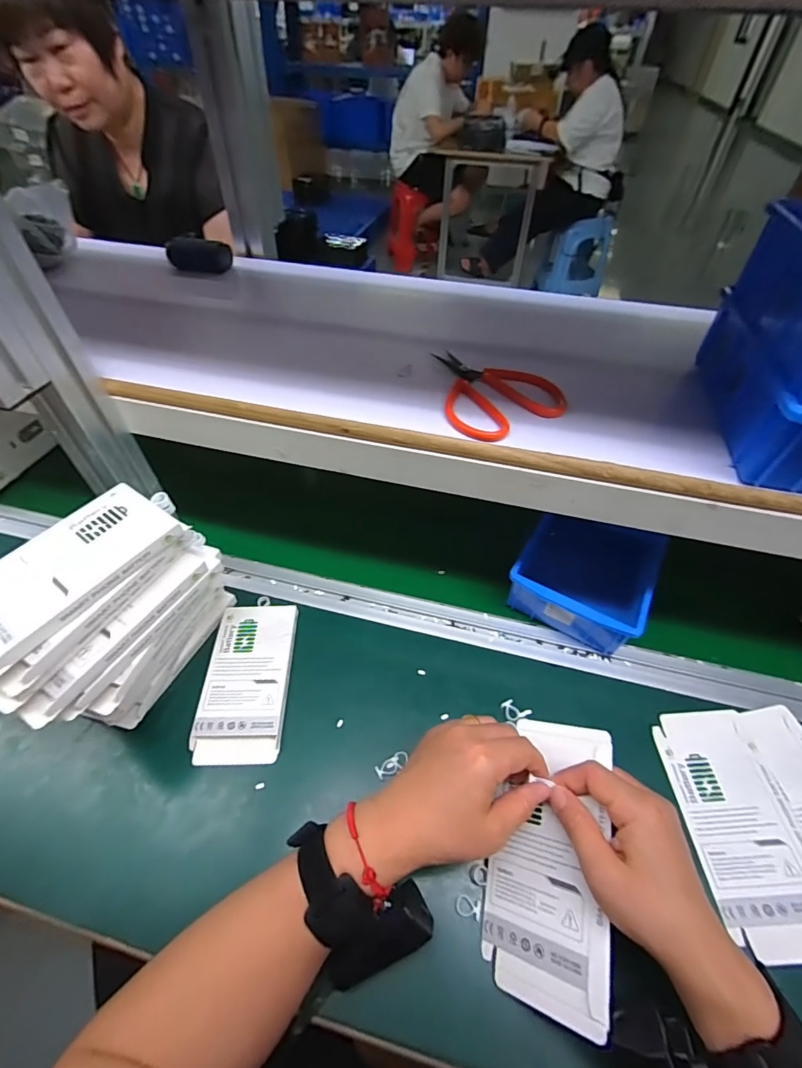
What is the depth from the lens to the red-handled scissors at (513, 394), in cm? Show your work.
Opposite edges: (434, 358), (563, 392)
Actual span across the line of sight: about 11.3 cm
Span in pixels = sqrt((563 - 434)^2 + (392 - 358)^2) = 133 px
Focal length: about 450 px
Distance from the camera = focal length * actual span / span in pixels = 450 * 11.3 / 133 = 38.2 cm
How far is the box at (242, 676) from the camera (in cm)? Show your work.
Opposite edges: (253, 606), (231, 766)
Actual span across the line of sight: about 16.0 cm
Span in pixels = sqrt((253 - 231)^2 + (766 - 606)^2) = 162 px
Distance from the camera = focal length * actual span / span in pixels = 450 * 16.0 / 162 = 44.4 cm
